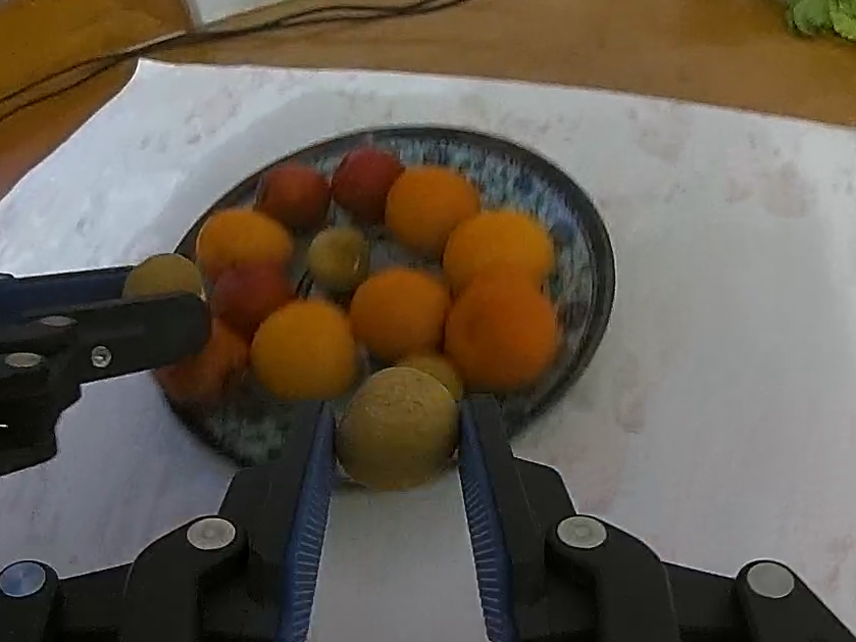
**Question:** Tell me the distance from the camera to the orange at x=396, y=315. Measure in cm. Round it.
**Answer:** 20 cm.

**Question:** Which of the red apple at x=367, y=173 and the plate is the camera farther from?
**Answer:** The red apple.

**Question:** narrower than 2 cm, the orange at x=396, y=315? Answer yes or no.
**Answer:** No.

